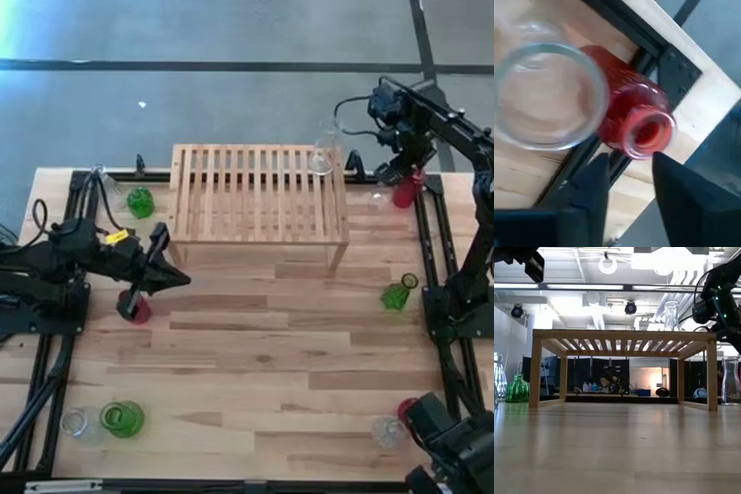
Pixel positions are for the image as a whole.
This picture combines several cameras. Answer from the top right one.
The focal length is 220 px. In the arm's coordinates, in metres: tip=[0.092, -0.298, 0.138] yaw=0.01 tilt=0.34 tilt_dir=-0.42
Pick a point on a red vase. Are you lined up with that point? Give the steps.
Red vase: pixel (642, 130)
Where the gripper would land: (617, 137)
Error right in the picture ≈ 0.017 m
Error up in the picture ≈ 0.000 m
Picture right, in the arm's axes = (cos(yaw), sin(yaw)) = (cos(0.01), sin(0.01)) = (1.000, 0.010)
Picture up, in the arm's axes = (-sin(yaw), cos(yaw)) = (-0.010, 1.000)
Move = error right · picture right + error up · picture up = 0.017 · (1.000, 0.010) + 0.000 · (-0.010, 1.000) = (0.017, 0.000) m
New position = tip + move = (0.092, -0.298) + (0.017, 0.000) = (0.109, -0.298) m
Length of the move = √(0.017² + 0.000²) = 0.017 m
Lined up (within 0.02 m)? 0.017 < 0.02, so yes
